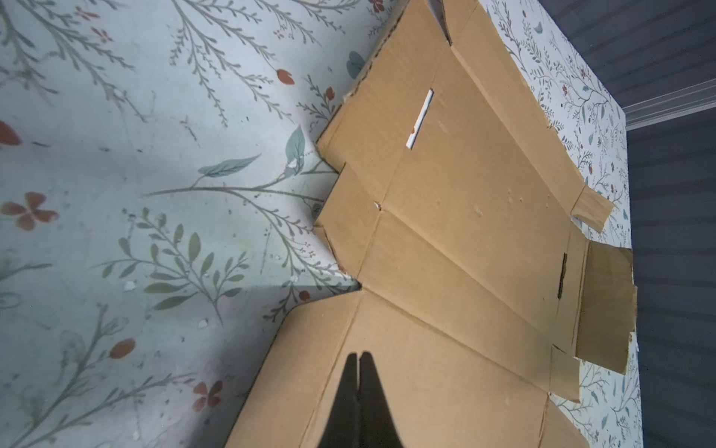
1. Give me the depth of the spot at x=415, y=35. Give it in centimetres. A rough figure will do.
Its depth is about 19 centimetres.
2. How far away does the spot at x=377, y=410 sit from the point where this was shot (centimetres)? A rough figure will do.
It's 7 centimetres away.
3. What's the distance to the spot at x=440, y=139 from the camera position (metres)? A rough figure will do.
Looks like 0.20 metres.
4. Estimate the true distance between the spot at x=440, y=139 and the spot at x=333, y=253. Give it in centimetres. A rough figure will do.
I'd say 13 centimetres.
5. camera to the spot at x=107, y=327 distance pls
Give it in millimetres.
It's about 97 millimetres away.
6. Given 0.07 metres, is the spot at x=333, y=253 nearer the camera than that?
no
